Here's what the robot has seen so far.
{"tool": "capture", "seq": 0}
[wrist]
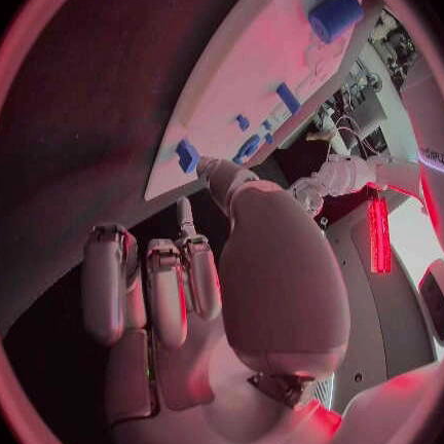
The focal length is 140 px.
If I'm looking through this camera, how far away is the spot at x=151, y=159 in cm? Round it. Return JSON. {"value_cm": 13}
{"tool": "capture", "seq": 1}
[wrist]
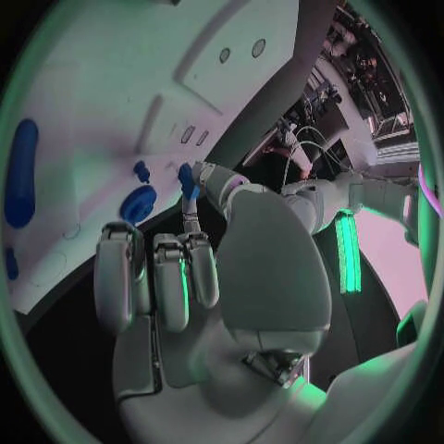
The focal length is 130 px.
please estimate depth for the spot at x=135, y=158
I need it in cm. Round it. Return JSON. {"value_cm": 11}
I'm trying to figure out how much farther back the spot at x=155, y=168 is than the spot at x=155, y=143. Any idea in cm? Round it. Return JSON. {"value_cm": 4}
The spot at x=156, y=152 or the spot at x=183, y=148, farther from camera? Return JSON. {"value": "spot at x=183, y=148"}
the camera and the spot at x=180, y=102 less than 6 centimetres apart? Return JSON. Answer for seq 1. {"value": false}
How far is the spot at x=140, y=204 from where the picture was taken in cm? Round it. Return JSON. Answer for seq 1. {"value_cm": 16}
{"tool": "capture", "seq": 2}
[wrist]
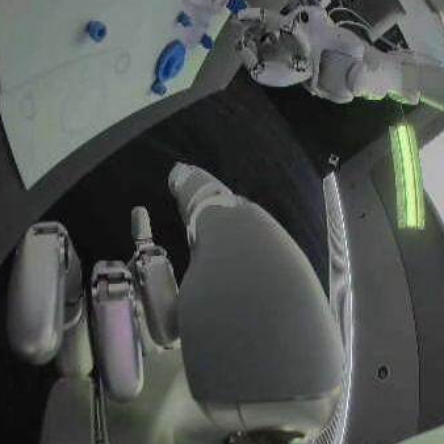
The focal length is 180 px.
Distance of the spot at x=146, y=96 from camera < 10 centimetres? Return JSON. {"value": false}
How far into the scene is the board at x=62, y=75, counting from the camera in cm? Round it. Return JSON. {"value_cm": 10}
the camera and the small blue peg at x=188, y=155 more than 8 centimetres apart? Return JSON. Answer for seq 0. {"value": true}
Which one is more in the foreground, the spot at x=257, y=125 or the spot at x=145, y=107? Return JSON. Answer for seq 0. {"value": "spot at x=145, y=107"}
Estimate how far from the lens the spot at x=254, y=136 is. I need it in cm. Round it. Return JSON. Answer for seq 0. {"value_cm": 29}
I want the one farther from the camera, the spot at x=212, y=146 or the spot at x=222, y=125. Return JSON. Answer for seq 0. {"value": "spot at x=212, y=146"}
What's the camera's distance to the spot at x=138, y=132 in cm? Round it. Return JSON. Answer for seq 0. {"value_cm": 9}
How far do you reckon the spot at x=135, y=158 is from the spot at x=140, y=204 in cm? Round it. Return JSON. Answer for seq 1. {"value_cm": 7}
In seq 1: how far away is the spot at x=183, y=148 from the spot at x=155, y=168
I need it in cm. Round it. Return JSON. {"value_cm": 5}
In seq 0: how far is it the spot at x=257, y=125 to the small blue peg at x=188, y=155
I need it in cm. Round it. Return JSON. {"value_cm": 19}
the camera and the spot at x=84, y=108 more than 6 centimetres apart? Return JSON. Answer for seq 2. {"value": true}
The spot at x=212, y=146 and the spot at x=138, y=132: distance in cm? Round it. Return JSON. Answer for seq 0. {"value_cm": 12}
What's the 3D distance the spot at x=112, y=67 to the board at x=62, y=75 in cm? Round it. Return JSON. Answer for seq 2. {"value_cm": 7}
